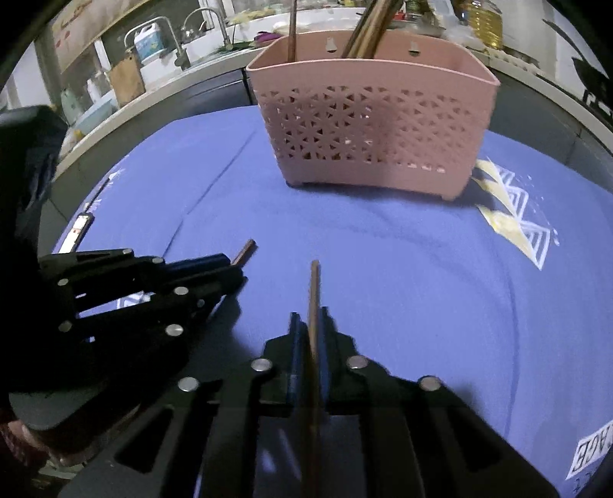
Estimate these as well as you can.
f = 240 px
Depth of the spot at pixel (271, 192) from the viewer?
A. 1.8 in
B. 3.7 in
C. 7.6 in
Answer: C
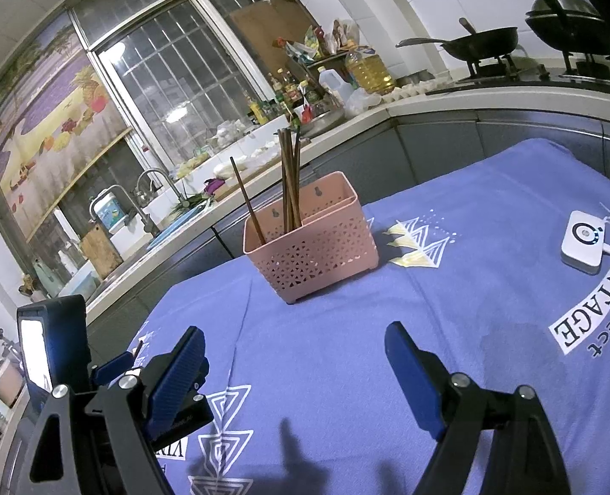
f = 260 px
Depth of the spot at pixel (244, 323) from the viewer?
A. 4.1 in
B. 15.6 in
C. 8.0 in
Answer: B
